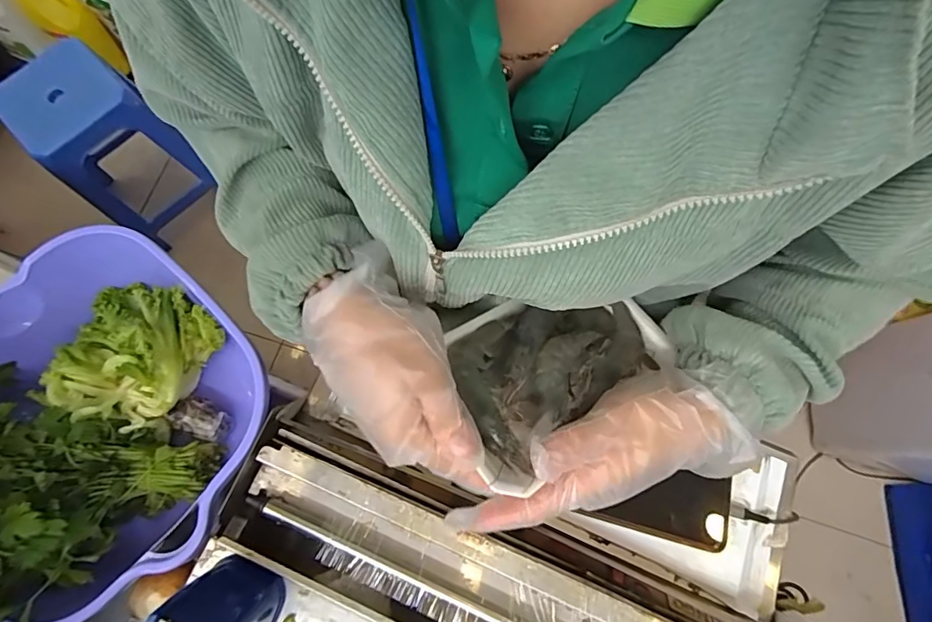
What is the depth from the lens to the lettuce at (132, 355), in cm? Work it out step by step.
Opposite edges: (179, 286), (83, 416)
Physical span across the view ≈ 16.7 cm
Apparent span = √((179 - 83)² + (416 - 286)²) = 162 px
Focal length ≈ 480 px
Distance = focal length × physical span / apparent span = 480 × 16.7 / 162 = 49.5 cm
